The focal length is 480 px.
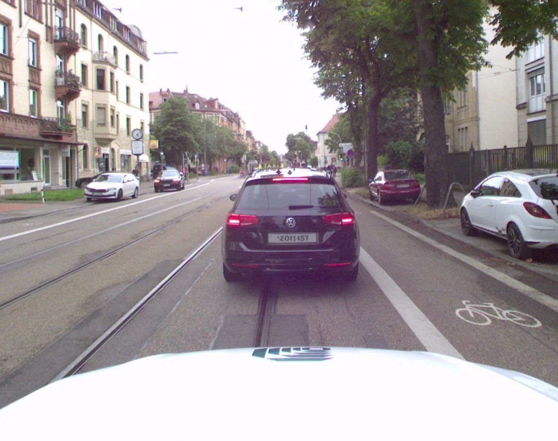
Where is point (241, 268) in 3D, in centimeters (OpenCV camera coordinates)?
(-44, 53, 574)

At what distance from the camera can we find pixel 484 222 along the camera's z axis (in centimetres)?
954

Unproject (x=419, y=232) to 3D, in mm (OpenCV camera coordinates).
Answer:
(3347, 243, 11477)

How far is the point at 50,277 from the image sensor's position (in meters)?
7.12

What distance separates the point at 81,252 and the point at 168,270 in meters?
2.74

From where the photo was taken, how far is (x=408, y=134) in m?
40.4

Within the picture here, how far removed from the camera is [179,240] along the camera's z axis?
33.7ft

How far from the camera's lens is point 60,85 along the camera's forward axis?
36905 mm

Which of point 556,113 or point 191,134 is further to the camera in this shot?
point 191,134

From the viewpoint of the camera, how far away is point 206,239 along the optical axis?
34.3ft

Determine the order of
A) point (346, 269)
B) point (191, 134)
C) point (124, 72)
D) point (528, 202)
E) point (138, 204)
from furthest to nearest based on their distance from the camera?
point (191, 134), point (124, 72), point (138, 204), point (528, 202), point (346, 269)

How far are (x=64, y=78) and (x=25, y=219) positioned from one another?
78.2 feet

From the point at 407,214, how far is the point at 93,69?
1435 inches

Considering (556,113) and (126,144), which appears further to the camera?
(126,144)

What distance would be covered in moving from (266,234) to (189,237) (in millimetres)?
5592

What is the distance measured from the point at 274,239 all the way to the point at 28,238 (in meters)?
8.18

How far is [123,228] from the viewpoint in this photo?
1270 centimetres

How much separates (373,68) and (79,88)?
88.6ft

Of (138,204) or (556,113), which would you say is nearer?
(138,204)

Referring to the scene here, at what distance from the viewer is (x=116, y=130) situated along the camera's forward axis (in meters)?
45.0

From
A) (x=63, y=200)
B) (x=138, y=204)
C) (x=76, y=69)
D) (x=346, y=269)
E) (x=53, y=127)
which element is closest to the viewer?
(x=346, y=269)

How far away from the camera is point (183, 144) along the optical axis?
77.3m

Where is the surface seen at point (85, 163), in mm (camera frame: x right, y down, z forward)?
(-16802, -4993, 41676)
